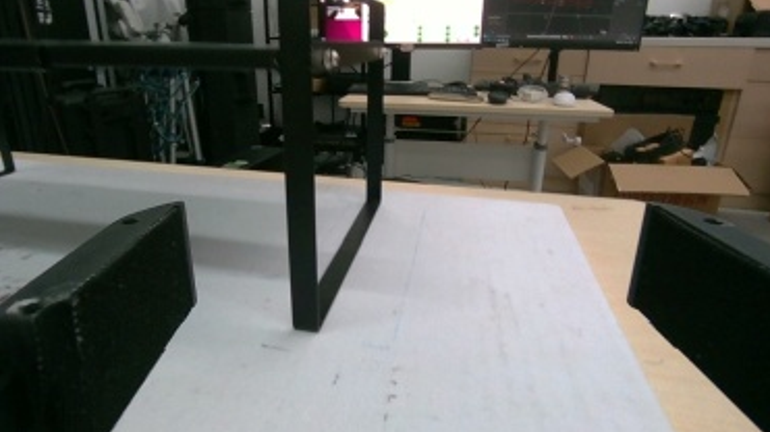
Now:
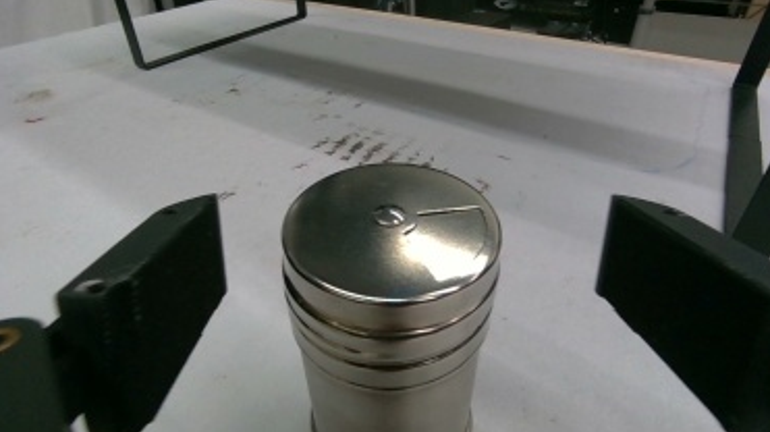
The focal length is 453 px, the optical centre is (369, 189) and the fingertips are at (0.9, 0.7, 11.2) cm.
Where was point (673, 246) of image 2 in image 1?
[15, 336]
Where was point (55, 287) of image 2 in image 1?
out of view
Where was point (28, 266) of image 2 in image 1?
out of view
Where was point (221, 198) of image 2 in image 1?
out of view
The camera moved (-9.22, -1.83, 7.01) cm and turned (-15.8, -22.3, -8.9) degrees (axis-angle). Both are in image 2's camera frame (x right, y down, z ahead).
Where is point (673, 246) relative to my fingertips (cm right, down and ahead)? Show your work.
Same point in image 1: (15, 336)
Lens distortion: small
Corrected for the turn = (15, 336) rotated by (15.8, 22.3, 8.9) degrees = (243, 159)
Disparity in x = 243 - 673 = -430 px
Pixels from centre = 243 - 369 = -126 px
Depth = (focal length * move right - pixels from centre * move ahead) / disparity = (453 * (-9.22) - (-126) * 7.01) / (-430) = (-4176.66 - (-883.26)) / (-430) = -3293.4 / (-430) = 7.7 cm
Right of the camera = (x - centre x) * depth / focal length = (673 - 369) * 7.7 / 453 = 5.2 cm
Down from the camera = (y - centre y) * depth / focal length = (246 - 189) * 7.7 / 453 = 1.0 cm
Offset = (right, down, depth) - fingertips = (5.2, 1.0, 7.7) - (0.9, 0.7, 11.2) = (4.3, 0.3, -3.5) cm
Would the fingertips close on that exact spot? maybe
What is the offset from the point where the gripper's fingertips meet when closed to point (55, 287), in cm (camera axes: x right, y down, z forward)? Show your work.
Same point in image 1: out of view, so can't triangulate
Depth ≈ 18.1 cm
Right of the camera ≈ -12.7 cm
Down from the camera ≈ 4.0 cm
Offset = (right, down, depth) - fingertips = (-12.7, 4.0, 18.1) - (0.9, 0.7, 11.2) = (-13.6, 3.3, 6.9) cm
Would the fingertips close on that exact spot? no
